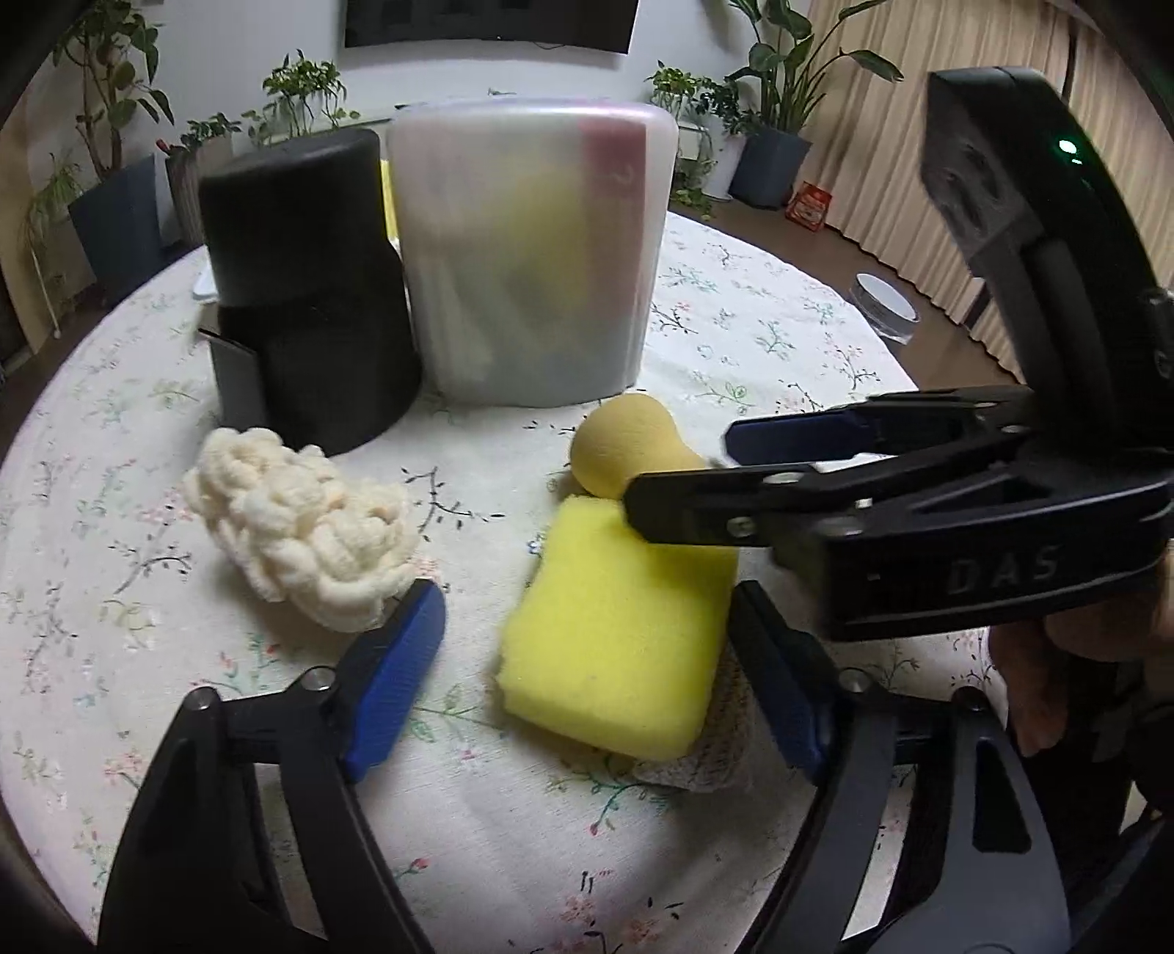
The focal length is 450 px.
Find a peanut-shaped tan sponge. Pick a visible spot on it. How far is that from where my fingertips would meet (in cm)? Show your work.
Where the fingertips would meet: pixel (582, 587), depth: about 13.1 cm
Peanut-shaped tan sponge: pixel (624, 448), depth: about 14.3 cm
Forward = object depth - fingertip depth = 14.3 - 13.1 = 1.2 cm
Right of the fingertips: about 1.3 cm
Down from the fingertips: about -4.1 cm
Total distance = sqrt(forward^2 + right^2 + down^2) = sqrt(1.2^2 + 1.3^2 + (-4.1)^2) = 4.5 cm
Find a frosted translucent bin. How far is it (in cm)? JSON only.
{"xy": [529, 257], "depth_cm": 14.2}
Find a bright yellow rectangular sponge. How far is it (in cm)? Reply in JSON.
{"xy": [616, 630], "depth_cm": 10.3}
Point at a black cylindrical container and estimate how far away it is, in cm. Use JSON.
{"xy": [308, 293], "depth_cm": 11.7}
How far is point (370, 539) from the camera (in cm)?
10.4
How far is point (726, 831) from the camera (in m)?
0.095
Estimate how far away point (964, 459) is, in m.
0.069
